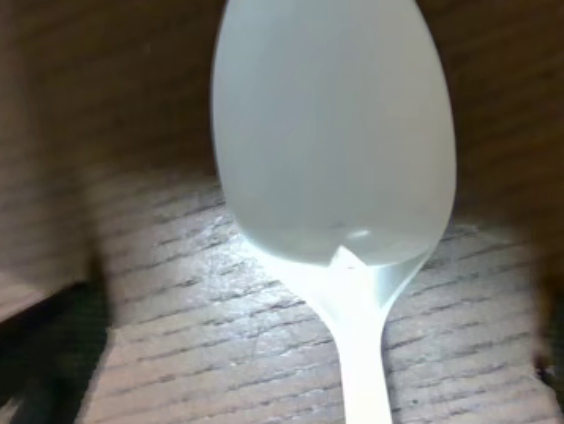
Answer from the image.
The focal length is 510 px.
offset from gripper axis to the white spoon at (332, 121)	Right by 0.1in, up by 1.6in.
